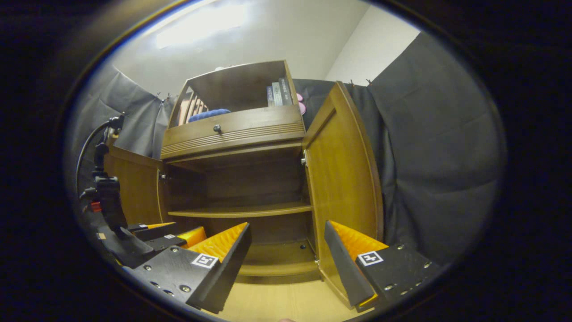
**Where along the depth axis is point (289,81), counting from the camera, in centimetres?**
55.1 cm

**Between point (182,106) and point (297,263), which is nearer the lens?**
point (297,263)

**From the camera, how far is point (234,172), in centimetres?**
74.0 cm

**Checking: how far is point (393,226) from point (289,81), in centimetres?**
127.0 cm

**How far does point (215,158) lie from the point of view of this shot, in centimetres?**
47.0 cm

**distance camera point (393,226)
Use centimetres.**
77.2 cm

